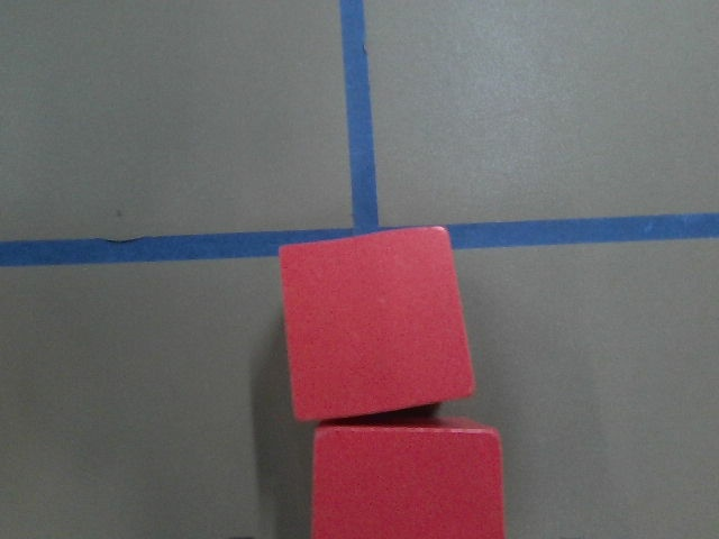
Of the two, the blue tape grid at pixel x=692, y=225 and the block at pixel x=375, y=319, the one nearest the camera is the block.
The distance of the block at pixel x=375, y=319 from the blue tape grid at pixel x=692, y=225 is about 14.1 centimetres.
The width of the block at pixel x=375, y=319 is 5.0 centimetres.
